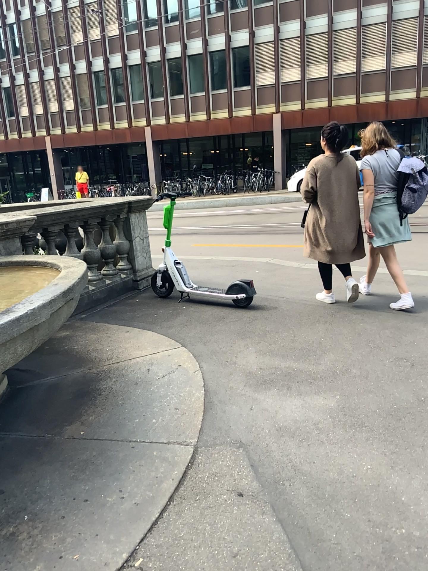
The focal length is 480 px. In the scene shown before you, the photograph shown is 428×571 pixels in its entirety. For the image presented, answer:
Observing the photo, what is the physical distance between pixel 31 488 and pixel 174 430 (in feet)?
2.46

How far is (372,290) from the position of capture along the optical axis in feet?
15.4

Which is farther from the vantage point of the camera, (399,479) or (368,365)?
(368,365)

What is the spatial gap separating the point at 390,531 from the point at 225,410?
1137mm

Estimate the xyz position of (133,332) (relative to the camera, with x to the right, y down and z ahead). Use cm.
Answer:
(-68, 46, 408)

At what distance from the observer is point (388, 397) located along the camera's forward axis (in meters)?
2.75

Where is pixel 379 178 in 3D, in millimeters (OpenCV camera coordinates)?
(1489, -904, 4266)

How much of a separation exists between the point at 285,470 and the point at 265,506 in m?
0.26

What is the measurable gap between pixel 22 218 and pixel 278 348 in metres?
2.30

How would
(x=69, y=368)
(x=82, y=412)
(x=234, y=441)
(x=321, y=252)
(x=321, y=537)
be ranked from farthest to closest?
(x=321, y=252) > (x=69, y=368) > (x=82, y=412) > (x=234, y=441) > (x=321, y=537)

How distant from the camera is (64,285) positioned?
104 inches

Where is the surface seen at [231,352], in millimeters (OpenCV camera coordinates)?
(141, 549, 3564)

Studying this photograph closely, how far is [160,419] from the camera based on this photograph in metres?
2.69

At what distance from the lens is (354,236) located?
14.3 feet

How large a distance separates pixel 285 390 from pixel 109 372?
124 cm

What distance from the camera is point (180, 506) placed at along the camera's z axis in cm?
202

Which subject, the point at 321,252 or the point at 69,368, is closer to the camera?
the point at 69,368

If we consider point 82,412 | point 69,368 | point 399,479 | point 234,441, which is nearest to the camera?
point 399,479

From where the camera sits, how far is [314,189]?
4293 millimetres

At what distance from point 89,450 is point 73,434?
7.5 inches

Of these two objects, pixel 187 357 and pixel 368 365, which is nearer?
pixel 368 365

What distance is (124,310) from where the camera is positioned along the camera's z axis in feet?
15.3

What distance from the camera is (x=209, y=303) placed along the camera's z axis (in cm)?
473
